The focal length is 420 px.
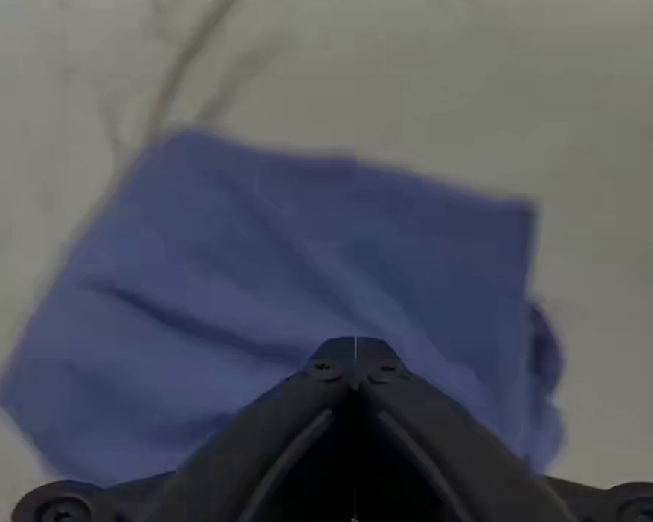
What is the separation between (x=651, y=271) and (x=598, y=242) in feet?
0.11

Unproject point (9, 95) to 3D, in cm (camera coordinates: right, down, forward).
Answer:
(-35.5, -15.9, 35.9)

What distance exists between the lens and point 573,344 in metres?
0.17

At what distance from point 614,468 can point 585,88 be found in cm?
21.5

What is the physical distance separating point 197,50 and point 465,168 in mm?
234

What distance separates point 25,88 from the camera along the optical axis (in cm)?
35.3

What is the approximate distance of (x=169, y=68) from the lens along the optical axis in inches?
11.92

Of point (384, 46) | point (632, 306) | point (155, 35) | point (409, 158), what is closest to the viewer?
point (632, 306)

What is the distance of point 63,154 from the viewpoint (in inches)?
11.47

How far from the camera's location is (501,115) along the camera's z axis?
0.725 feet

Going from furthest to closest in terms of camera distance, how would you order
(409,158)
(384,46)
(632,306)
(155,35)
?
(155,35) → (384,46) → (409,158) → (632,306)

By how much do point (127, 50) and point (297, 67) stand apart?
0.611 feet

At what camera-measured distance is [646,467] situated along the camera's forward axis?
0.14 meters

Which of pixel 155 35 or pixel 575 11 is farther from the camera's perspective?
pixel 155 35

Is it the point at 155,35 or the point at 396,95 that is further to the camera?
the point at 155,35

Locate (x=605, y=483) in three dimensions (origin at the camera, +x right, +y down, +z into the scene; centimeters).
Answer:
(11.3, 10.2, 14.2)

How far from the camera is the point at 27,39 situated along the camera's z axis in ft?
1.34

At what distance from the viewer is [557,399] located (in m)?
0.16

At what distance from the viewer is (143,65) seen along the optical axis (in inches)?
12.30

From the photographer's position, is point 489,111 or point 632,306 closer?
point 632,306

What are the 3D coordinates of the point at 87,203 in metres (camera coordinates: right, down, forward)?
(-0.165, -0.033, 0.263)

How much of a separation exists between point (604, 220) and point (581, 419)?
0.323 ft

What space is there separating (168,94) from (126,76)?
0.07 m
